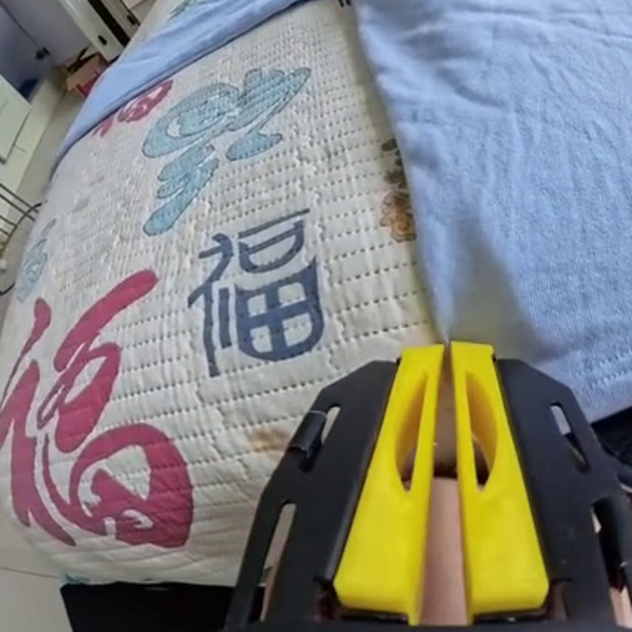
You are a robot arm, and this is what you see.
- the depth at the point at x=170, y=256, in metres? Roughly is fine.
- about 0.31 metres
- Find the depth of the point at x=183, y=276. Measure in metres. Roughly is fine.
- about 0.29 metres
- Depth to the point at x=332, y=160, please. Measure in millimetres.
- about 287 millimetres
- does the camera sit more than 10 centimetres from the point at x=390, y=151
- yes
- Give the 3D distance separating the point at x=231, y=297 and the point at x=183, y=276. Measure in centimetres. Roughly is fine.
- about 5 centimetres
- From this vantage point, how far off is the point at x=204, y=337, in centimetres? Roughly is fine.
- about 26 centimetres
